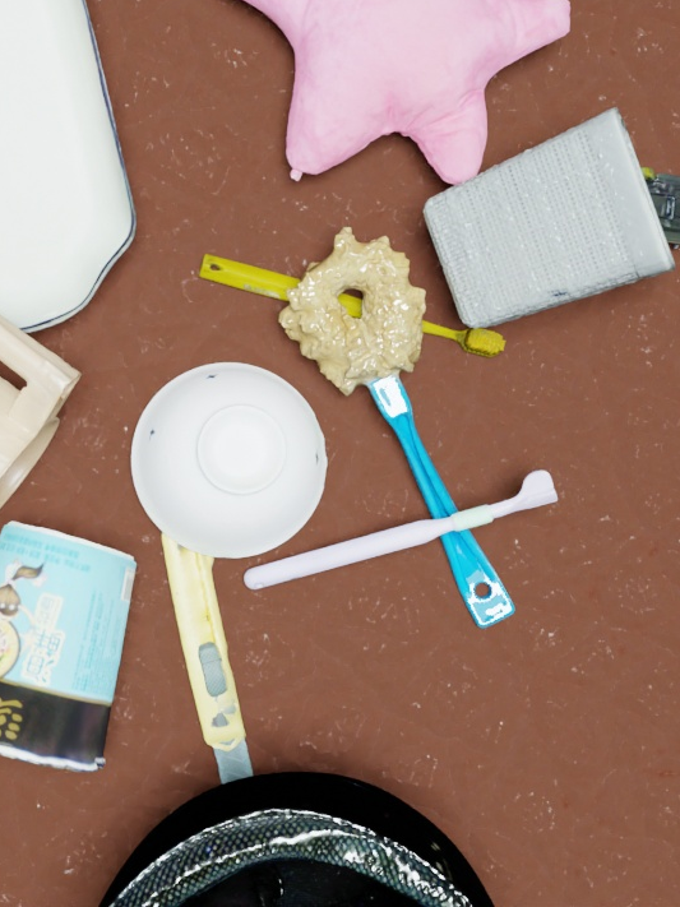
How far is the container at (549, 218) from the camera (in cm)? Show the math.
Edges: (439, 264), (647, 188)
Real size parallel to the image plane ≈ 12.6 cm
Size in the image = sqrt((647 - 439)^2 + (264 - 188)^2) = 221 px
Focal length ≈ 1170 px
Depth = focal length * real size / size in the image = 1170 * 12.6 / 221 = 66.7 cm
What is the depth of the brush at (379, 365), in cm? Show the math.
Edges: (300, 279), (514, 609)
Real size parallel to the image plane ≈ 23.3 cm
Size in the image = sqrt((514 - 300)^2 + (609 - 279)^2) = 393 px
Depth = focal length * real size / size in the image = 1170 * 23.3 / 393 = 69.4 cm
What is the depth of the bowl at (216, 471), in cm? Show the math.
Edges: (129, 459), (327, 459)
Real size parallel to the image plane ≈ 11.4 cm
Size in the image = 327 - 129 = 198 px
Depth = focal length * real size / size in the image = 1170 * 11.4 / 198 = 67.4 cm
